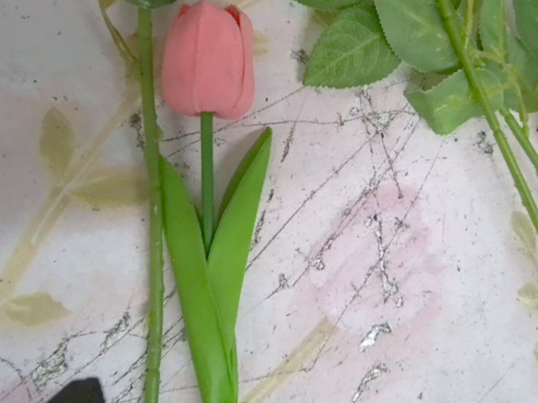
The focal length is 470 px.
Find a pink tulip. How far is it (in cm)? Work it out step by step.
Position in the image: (208, 62)
Edge pixels: (205, 111), (213, 3)
Size in pixels = √((213 - 205)² + (111 - 3)²) = 108 px
Physical size ≈ 3.9 cm
Distance from the camera = focal length × physical size / size in pixels = 470 × 3.9 / 108 = 17.0 cm
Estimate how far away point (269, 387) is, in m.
0.21
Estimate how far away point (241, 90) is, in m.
0.18
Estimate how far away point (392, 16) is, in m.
0.21
